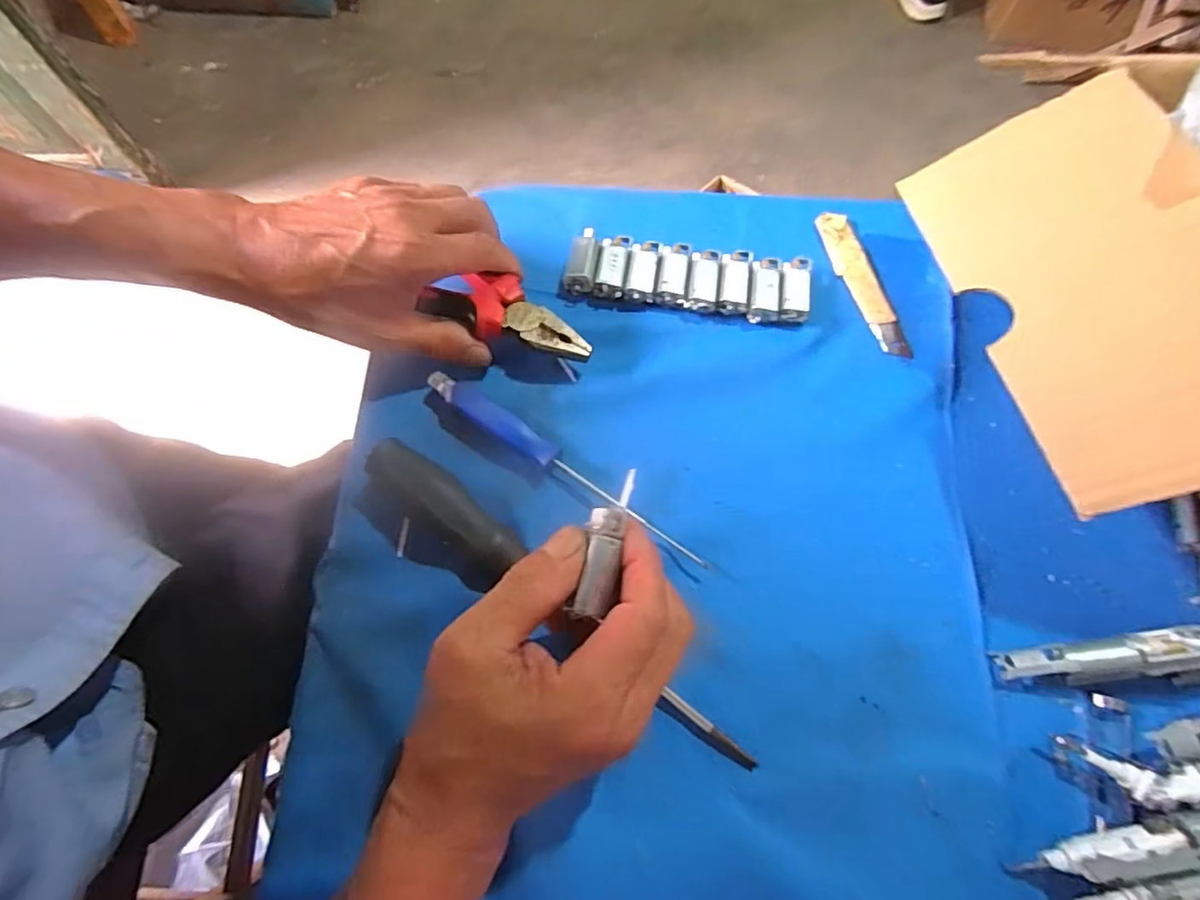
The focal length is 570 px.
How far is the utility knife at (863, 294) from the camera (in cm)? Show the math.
Edges: (825, 212), (897, 356)
Real span parallel to the image plane: about 11.0 cm
Apparent span = sqrt((897 - 825)^2 + (356 - 212)^2) = 161 px
Depth = focal length * real span / apparent span = 570 * 11.0 / 161 = 38.9 cm
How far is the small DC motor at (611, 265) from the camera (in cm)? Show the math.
Edges: (617, 237), (606, 300)
Real span parallel to the image plane: about 4.3 cm
Apparent span = sqrt((617 - 606)^2 + (300 - 237)^2) = 64 px
Depth = focal length * real span / apparent span = 570 * 4.3 / 64 = 38.3 cm
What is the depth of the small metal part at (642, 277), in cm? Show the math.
Edges: (647, 242), (637, 303)
Real span parallel to the image plane: about 4.2 cm
Apparent span = sqrt((647 - 637)^2 + (303 - 242)^2) = 62 px
Depth = focal length * real span / apparent span = 570 * 4.2 / 62 = 38.6 cm
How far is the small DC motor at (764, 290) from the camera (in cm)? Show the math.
Edges: (768, 258), (763, 323)
Real span parallel to the image plane: about 4.3 cm
Apparent span = sqrt((768 - 763)^2 + (323 - 258)^2) = 65 px
Depth = focal length * real span / apparent span = 570 * 4.3 / 65 = 37.7 cm
